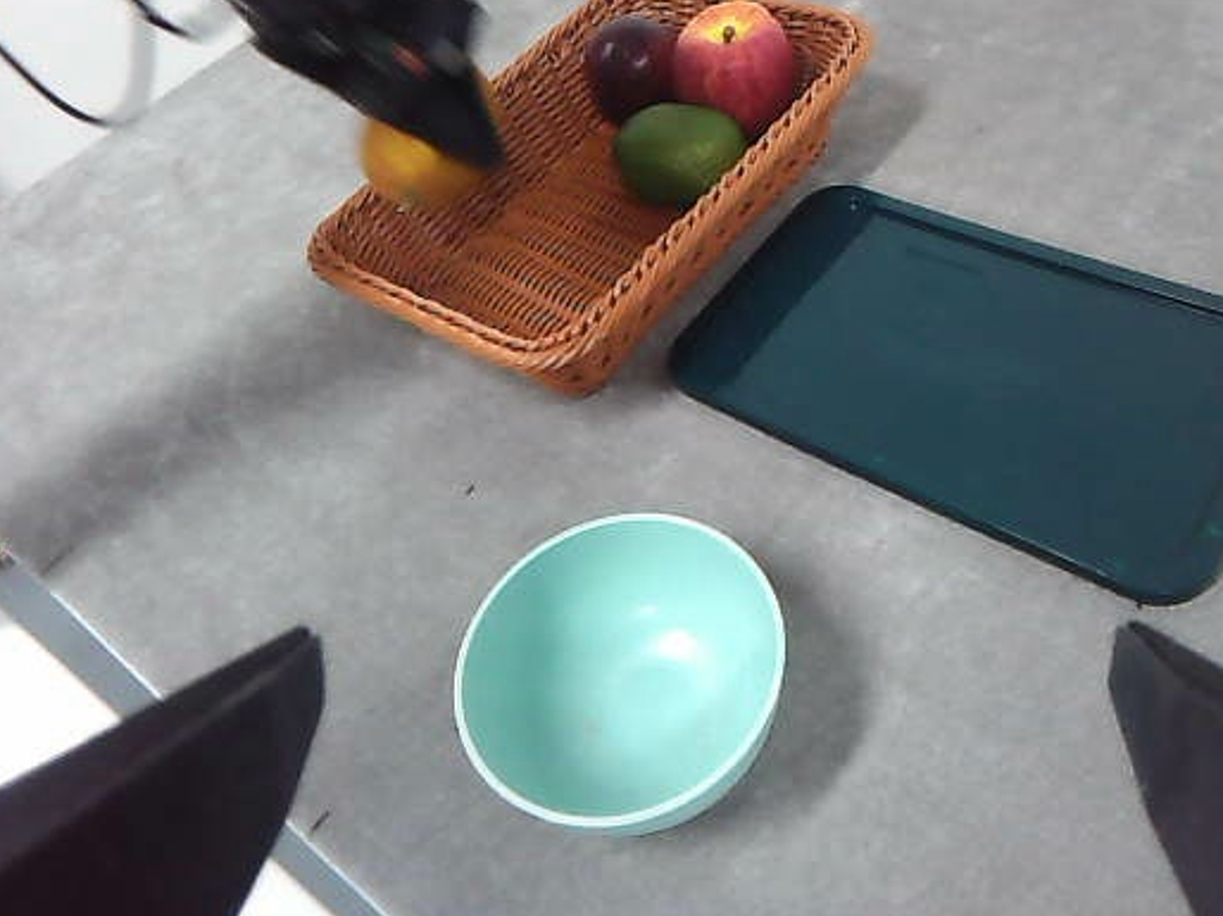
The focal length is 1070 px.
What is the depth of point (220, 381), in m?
0.595
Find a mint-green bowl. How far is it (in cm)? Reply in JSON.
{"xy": [622, 669], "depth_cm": 43.5}
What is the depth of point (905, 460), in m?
0.473
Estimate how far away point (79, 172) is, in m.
0.761
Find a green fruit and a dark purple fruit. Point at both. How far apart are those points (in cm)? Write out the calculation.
Green fruit: pixel (676, 148), depth: about 55.9 cm
Dark purple fruit: pixel (631, 63), depth: about 60.6 cm
Gap across the image: about 6.5 cm
Depth gap = 60.6 - 55.9 = 4.7 cm
Straight-line distance = sqrt(gap across the image^2 + depth gap^2) = sqrt(6.5^2 + 4.7^2) = 8.0 cm
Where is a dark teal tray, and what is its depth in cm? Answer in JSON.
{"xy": [1005, 381], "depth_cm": 49.2}
